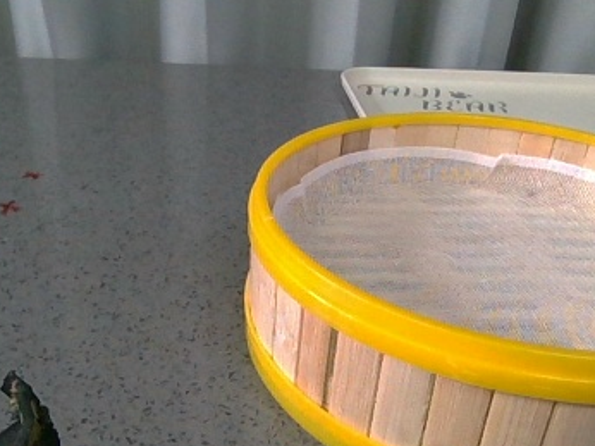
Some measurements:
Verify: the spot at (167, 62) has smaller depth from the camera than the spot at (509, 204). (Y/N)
N
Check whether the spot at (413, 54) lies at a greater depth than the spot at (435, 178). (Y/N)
Y
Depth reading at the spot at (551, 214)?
It's 14.5 in away.
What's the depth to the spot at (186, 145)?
20.1 in, roughly.
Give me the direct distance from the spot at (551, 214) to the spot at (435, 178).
Approximately 2.5 in.
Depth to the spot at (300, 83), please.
About 26.8 in from the camera.
